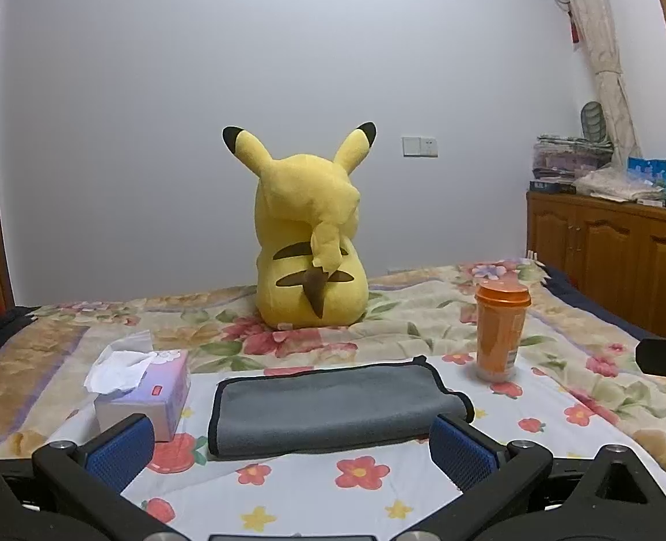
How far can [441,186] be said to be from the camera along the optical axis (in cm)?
193.0

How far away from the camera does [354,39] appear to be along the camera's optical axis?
5.669ft

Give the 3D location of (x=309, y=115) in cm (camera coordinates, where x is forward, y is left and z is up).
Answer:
(176.3, 9.1, 67.0)

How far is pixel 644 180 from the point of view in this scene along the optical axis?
4.718 feet

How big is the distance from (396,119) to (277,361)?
1.452m

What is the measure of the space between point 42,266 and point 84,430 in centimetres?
159.4

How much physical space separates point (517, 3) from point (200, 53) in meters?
1.638

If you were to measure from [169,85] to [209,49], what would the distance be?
230 millimetres

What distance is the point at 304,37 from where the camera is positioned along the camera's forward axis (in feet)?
5.530

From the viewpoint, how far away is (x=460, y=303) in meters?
0.984

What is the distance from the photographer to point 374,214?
190.2 cm

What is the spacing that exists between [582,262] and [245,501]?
1.754 metres

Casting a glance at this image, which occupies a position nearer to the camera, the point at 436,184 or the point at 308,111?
the point at 308,111

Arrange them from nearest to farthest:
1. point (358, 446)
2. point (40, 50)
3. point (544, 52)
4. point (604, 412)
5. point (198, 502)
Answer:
point (198, 502) → point (358, 446) → point (604, 412) → point (40, 50) → point (544, 52)

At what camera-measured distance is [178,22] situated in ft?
5.115

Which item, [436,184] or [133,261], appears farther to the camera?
[436,184]

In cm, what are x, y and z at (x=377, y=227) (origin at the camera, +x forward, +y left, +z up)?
(191.5, -20.2, 19.3)

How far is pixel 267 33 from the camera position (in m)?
1.651

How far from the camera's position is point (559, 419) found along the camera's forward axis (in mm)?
457

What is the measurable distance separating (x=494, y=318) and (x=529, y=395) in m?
0.117

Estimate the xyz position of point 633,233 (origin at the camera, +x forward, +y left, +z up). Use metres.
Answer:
(1.309, -1.123, 0.169)

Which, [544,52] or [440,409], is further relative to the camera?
[544,52]

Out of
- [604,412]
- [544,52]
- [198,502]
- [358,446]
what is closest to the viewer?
[198,502]
